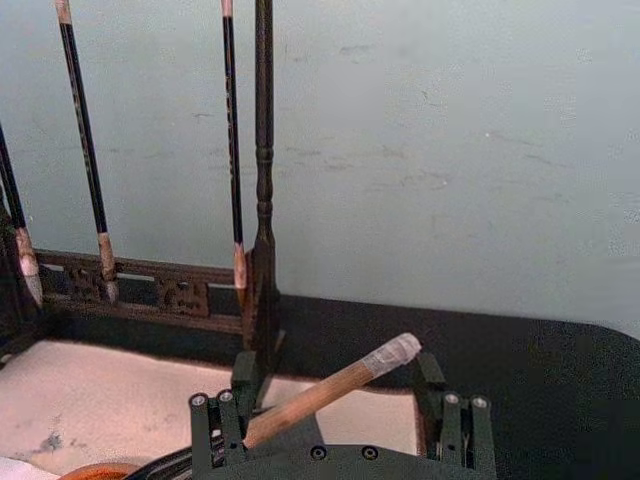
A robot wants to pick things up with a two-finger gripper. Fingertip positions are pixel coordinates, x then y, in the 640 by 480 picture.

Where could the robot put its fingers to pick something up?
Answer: [[298, 387], [337, 453]]

